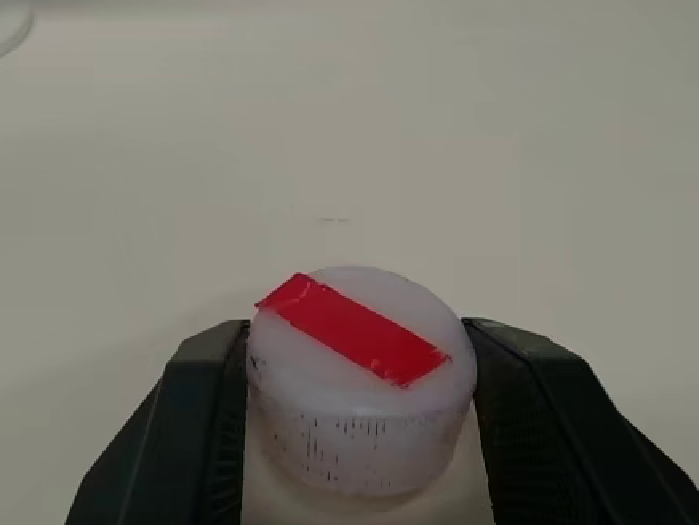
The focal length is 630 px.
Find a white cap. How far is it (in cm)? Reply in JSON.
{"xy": [355, 378], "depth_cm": 8.6}
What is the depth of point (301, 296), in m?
0.096
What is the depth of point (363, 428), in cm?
8.3
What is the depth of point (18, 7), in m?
0.218
